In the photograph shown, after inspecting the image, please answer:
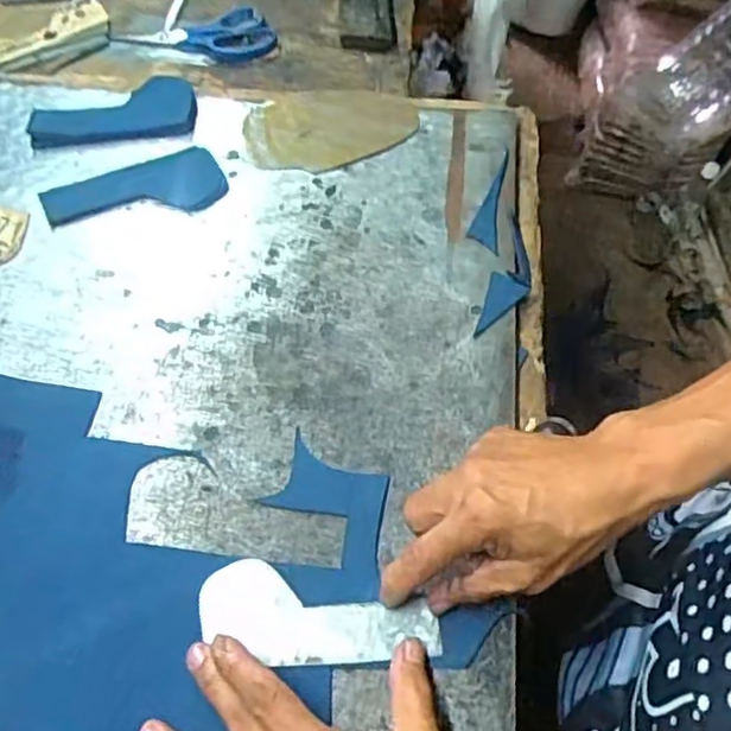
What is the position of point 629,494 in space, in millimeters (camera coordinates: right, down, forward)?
(133, 65, 356)

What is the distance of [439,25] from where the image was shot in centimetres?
118.5

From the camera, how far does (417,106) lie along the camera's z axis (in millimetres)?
611

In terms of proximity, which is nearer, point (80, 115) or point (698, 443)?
point (698, 443)

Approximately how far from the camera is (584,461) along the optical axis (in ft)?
1.224

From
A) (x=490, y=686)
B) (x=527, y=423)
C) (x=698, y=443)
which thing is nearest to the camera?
(x=698, y=443)

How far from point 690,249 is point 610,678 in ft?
5.026

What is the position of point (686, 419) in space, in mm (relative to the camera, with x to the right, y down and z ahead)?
(162, 27, 358)

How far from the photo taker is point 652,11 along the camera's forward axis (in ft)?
5.922

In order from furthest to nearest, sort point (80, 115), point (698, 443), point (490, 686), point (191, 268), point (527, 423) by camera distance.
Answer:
point (80, 115), point (191, 268), point (527, 423), point (490, 686), point (698, 443)

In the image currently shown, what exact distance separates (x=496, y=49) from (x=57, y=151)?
0.772 m

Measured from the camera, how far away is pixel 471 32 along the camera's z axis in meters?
1.104

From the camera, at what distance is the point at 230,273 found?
0.529 metres

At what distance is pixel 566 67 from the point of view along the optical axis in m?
2.127

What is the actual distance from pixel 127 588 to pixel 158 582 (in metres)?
0.018

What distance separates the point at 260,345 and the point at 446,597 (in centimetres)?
21.4

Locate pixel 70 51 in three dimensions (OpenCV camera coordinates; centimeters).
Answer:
(-28.4, -30.2, 68.1)

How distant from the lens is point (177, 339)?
19.67 inches

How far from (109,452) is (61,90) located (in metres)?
0.364

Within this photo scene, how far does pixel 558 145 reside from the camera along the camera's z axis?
2012 mm

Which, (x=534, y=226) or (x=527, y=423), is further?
(x=534, y=226)

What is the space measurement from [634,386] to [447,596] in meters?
1.318
